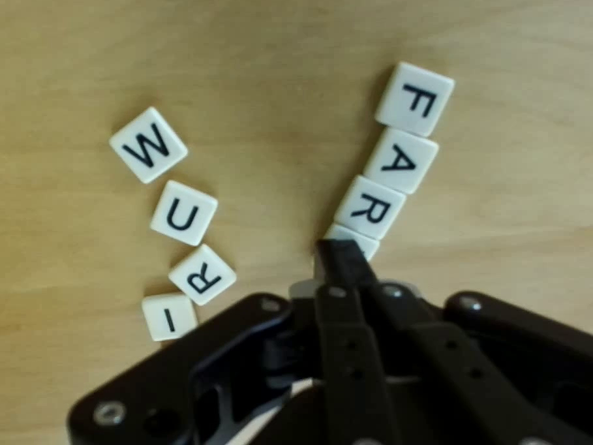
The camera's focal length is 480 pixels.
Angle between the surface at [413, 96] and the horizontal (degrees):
4
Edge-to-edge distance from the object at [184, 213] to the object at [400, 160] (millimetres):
51
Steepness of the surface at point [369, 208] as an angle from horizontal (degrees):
1
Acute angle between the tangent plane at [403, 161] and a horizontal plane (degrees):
1
